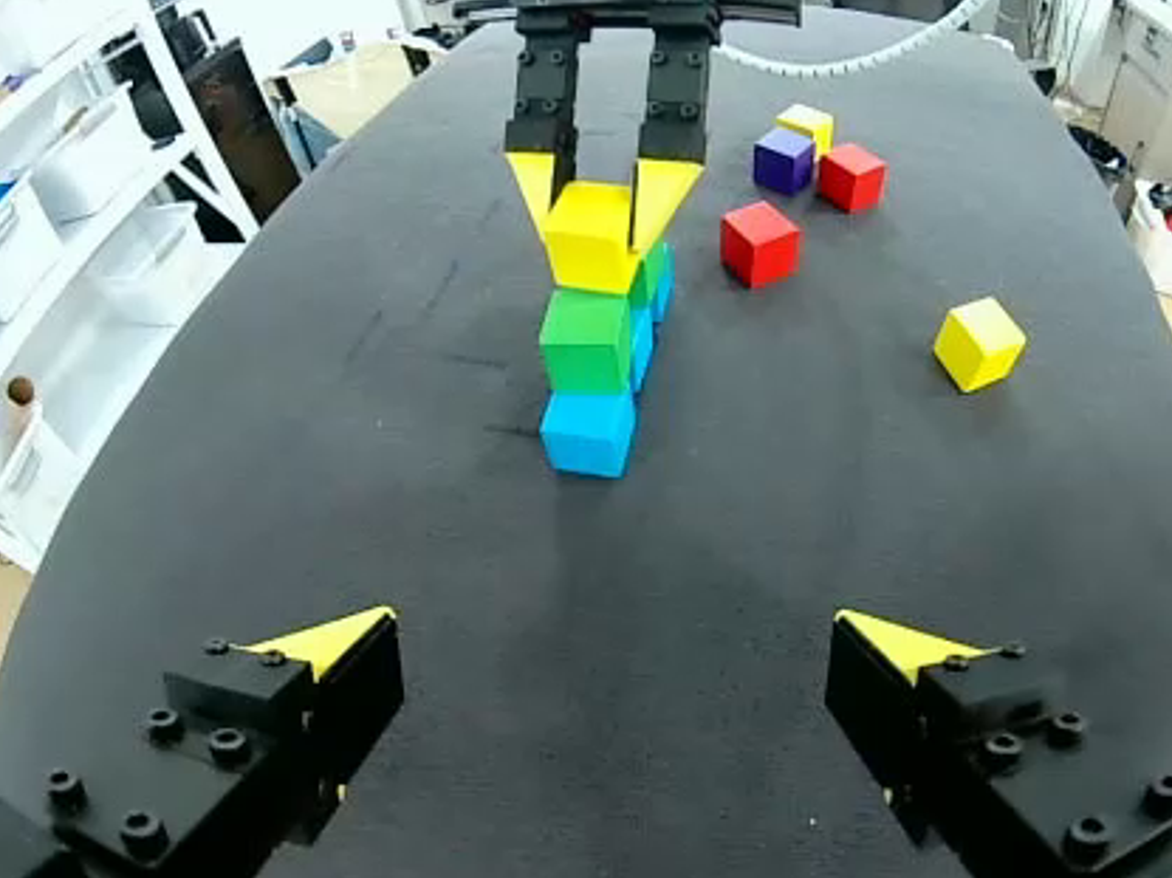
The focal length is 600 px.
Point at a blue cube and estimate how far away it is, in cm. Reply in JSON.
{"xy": [588, 430], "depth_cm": 22.8}
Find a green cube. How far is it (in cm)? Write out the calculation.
Location: (588, 331)
Edges: (586, 292), (586, 393)
Apparent span = 393 - 292 = 101 px
Actual span ≈ 4.0 cm
Distance from the camera = focal length * actual span / apparent span = 600 * 4.0 / 101 = 23.8 cm
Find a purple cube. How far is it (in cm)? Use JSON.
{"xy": [783, 151], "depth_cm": 33.5}
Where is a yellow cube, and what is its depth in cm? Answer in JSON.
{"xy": [975, 345], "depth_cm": 23.3}
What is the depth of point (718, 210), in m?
0.352
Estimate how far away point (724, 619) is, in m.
0.206
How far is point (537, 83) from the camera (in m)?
0.206
